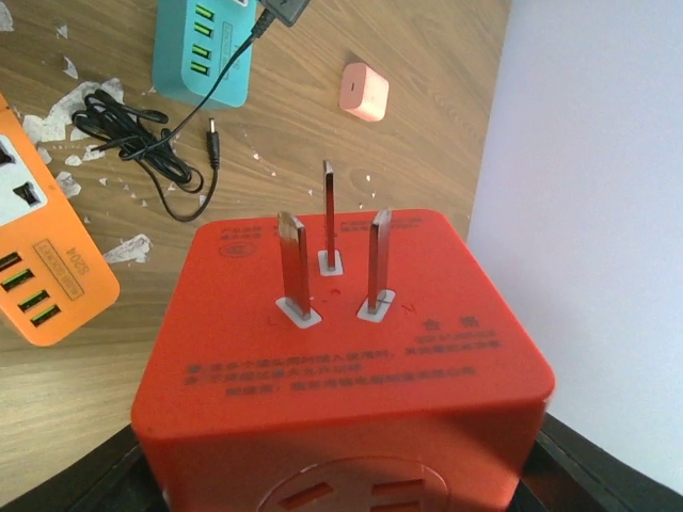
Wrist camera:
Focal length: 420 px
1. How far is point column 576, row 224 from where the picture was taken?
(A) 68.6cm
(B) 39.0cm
(A) 68.6cm
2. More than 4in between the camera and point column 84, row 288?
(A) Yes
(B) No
(A) Yes
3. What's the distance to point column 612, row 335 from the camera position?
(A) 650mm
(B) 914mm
(A) 650mm
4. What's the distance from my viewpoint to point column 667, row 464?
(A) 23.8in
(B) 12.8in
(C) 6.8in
(A) 23.8in
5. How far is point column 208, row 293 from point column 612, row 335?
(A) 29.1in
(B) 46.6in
(A) 29.1in
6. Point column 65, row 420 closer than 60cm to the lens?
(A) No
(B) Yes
(B) Yes
